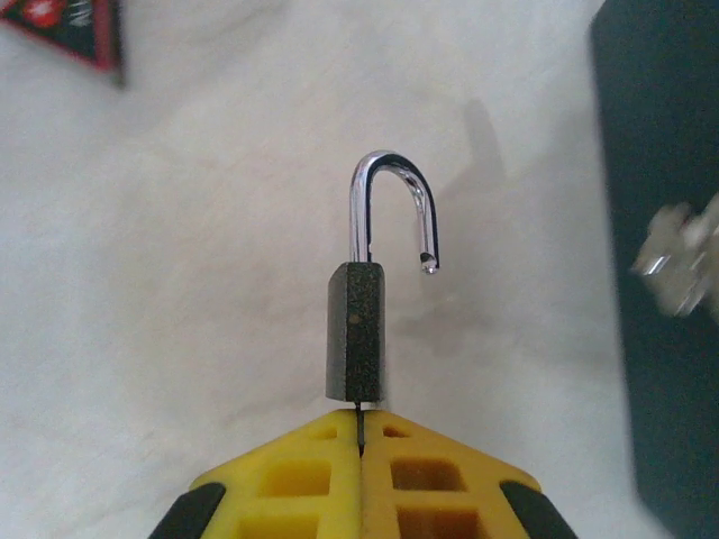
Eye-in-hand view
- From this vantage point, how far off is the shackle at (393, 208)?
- About 0.154 m
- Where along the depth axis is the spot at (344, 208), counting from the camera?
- About 0.158 m
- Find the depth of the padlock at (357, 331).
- About 0.089 m
